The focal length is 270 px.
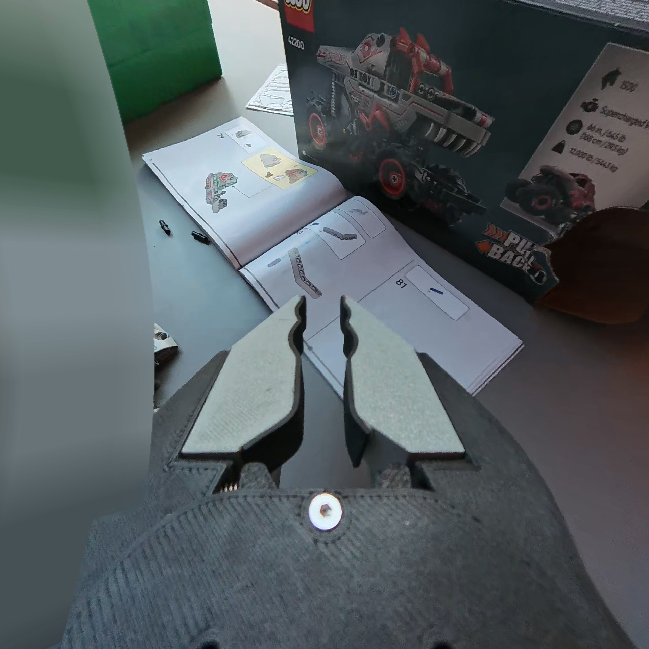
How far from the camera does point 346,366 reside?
92mm

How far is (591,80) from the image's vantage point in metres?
0.115

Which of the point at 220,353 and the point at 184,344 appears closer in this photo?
the point at 220,353

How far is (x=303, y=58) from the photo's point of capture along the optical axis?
205 millimetres

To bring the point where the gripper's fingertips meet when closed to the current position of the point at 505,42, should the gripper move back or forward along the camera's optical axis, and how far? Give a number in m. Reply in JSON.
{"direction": "back", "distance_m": 0.028}

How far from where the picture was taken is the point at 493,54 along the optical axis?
0.131 metres

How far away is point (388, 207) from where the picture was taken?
24.6 centimetres

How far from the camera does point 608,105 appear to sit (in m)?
0.116

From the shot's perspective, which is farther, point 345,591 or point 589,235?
point 589,235

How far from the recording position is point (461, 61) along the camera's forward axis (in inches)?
5.52

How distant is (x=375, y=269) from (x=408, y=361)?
0.144 metres

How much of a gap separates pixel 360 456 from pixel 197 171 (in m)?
0.323

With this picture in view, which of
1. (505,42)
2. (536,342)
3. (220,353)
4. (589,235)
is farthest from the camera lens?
(589,235)

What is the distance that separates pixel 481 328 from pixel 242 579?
20.9 centimetres

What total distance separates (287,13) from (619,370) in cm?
33.7

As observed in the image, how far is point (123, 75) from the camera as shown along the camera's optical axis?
11.97 inches

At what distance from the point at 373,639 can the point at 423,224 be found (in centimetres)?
24.6

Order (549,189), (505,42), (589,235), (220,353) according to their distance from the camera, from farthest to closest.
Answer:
(589,235) → (549,189) → (505,42) → (220,353)

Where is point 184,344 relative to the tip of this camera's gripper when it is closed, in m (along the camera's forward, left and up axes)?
(0.055, 0.107, -0.029)

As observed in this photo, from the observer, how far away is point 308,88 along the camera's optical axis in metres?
0.219

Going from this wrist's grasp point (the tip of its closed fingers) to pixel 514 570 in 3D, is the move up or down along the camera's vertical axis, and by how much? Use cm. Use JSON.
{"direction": "down", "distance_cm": 5.3}

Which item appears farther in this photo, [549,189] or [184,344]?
[184,344]

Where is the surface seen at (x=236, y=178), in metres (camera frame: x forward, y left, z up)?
(0.278, 0.090, 0.149)

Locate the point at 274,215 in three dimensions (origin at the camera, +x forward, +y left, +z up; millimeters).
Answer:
(239, 44, 96)

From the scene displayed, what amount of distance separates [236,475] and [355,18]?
24.1cm

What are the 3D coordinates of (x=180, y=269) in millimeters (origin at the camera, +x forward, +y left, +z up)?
(239, 126, 48)

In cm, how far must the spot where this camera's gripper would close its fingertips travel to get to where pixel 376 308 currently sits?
7.2
